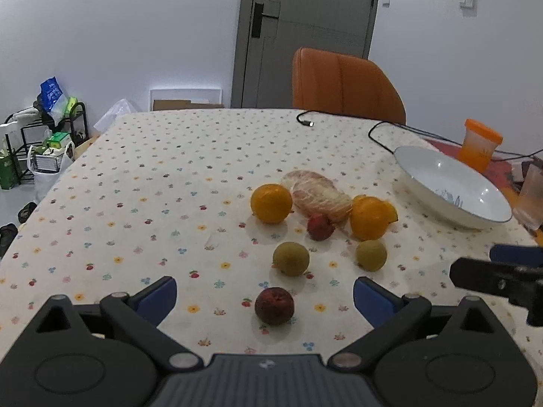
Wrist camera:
Does the red fruit at (x=320, y=229) measure less than 1 cm from side to side?
[A] No [B] Yes
[A]
In this picture, how far from the camera is the red fruit at (x=320, y=229)?
[A] 17.4 cm [B] 24.5 cm
[B]
